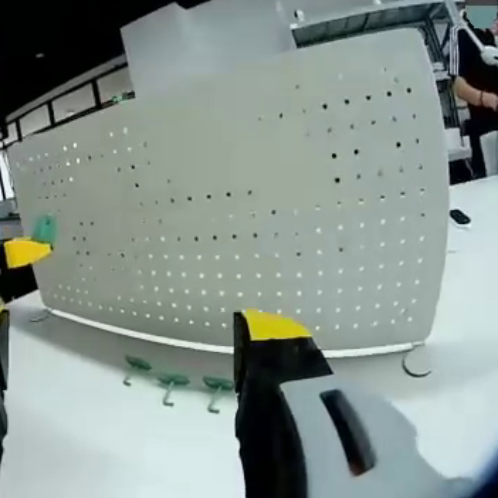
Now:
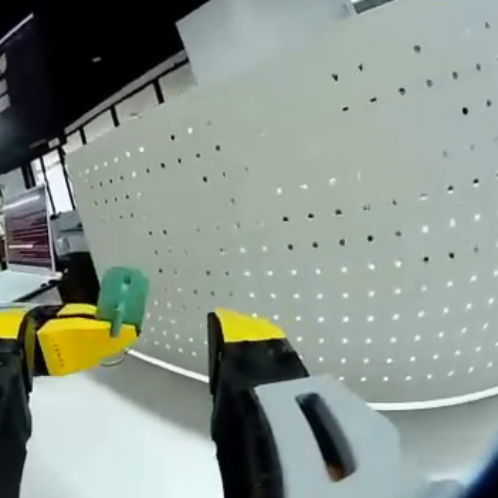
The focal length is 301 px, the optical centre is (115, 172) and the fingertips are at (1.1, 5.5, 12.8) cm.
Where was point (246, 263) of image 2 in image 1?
[165, 249]
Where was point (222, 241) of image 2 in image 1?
[146, 232]
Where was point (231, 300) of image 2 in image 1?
[151, 278]
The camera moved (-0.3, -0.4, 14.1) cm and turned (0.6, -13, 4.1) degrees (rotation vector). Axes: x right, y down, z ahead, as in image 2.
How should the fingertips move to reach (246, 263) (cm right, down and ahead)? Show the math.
Match in image 1: (165, 249)
Lens distortion: too large to triangulate
Depth by eye: about 27.1 cm
Right of the camera: about 13.0 cm
Down from the camera: about 9.1 cm
From the fingertips = (right, down, depth) - fingertips = (13.0, 9.1, 27.1) - (1.1, 5.5, 12.8) = (11.9, 3.6, 14.3) cm
If I closed now, would that point be between the fingertips? no
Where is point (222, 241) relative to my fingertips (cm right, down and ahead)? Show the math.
Match in image 1: (146, 232)
Lens distortion: too large to triangulate
Depth by eye: about 29.1 cm
Right of the camera: about 10.9 cm
Down from the camera: about 7.2 cm
From the fingertips = (right, down, depth) - fingertips = (10.9, 7.2, 29.1) - (1.1, 5.5, 12.8) = (9.8, 1.7, 16.3) cm
If I closed now, would that point be between the fingertips? no
